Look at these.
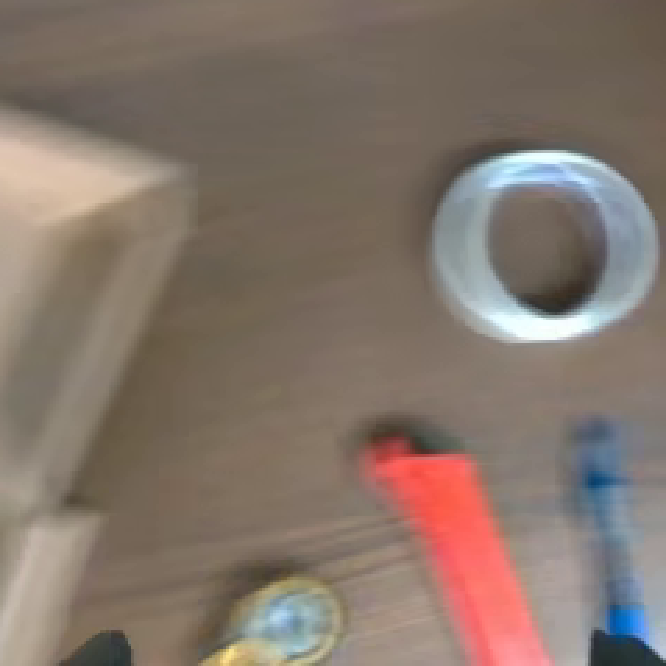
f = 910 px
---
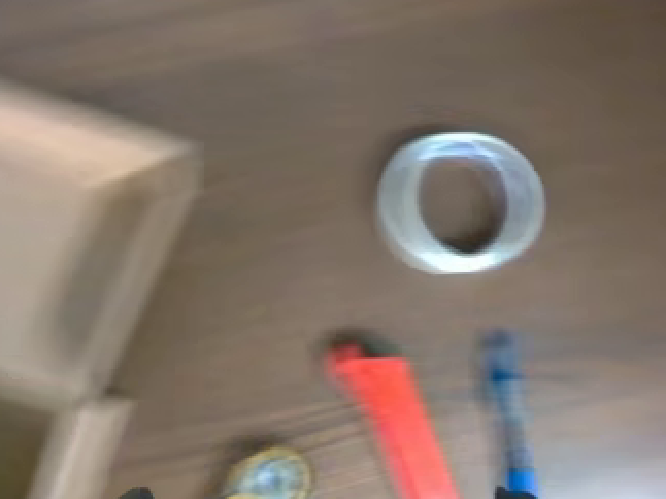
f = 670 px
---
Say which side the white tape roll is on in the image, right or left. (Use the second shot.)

right

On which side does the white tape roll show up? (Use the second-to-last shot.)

right

